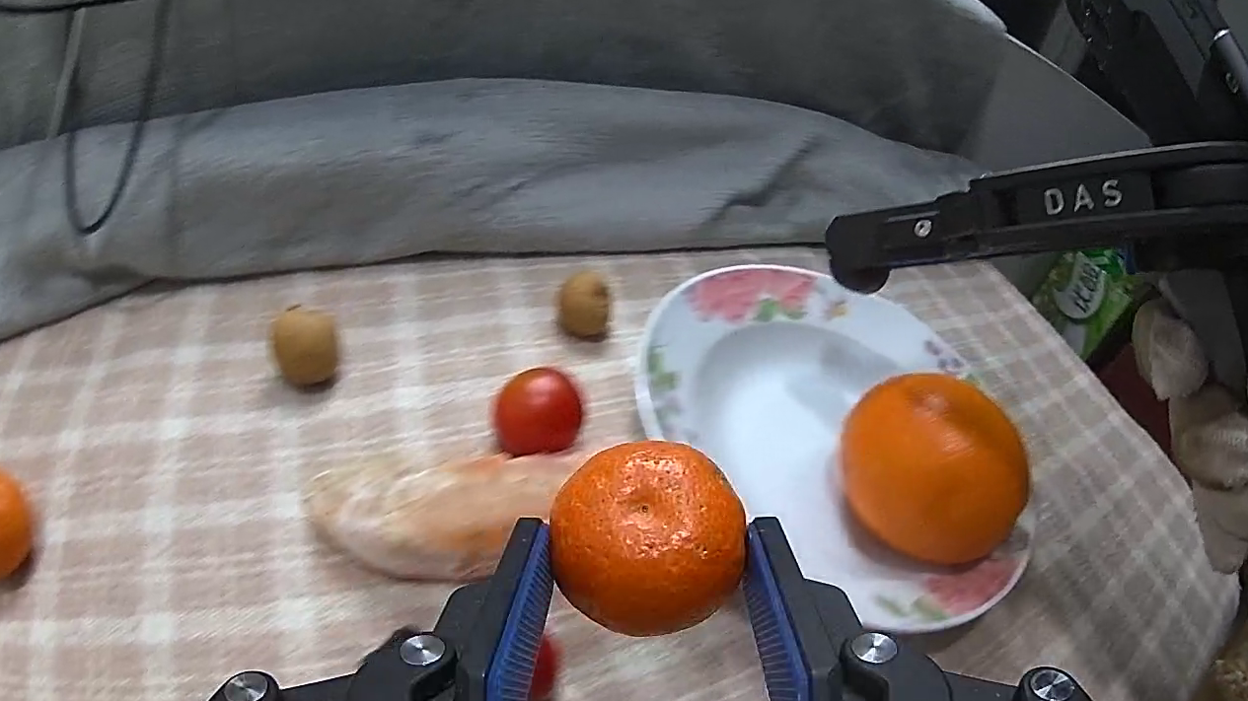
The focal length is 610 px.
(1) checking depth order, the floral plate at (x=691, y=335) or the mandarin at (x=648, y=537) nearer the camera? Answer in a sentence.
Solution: Comparing how far the floral plate at (x=691, y=335) and the mandarin at (x=648, y=537) are from the camera, the nearer is the mandarin.
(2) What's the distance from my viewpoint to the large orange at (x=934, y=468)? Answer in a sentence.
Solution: The distance between the lens and the large orange at (x=934, y=468) is 17.7 centimetres.
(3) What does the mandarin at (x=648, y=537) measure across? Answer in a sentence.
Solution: From the image, the width of the mandarin at (x=648, y=537) is estimated at 3.8 centimetres.
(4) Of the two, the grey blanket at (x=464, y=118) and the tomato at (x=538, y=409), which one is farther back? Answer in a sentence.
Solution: Of the grey blanket at (x=464, y=118) and the tomato at (x=538, y=409), the one with the larger depth is the grey blanket.
